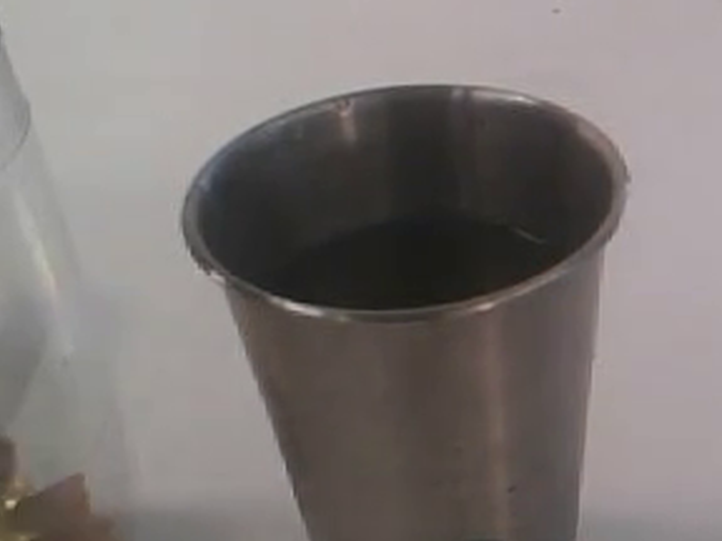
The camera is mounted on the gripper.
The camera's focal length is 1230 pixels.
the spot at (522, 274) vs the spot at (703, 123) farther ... spot at (703, 123)
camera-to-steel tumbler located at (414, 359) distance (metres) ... 0.221
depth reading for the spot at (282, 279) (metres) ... 0.284
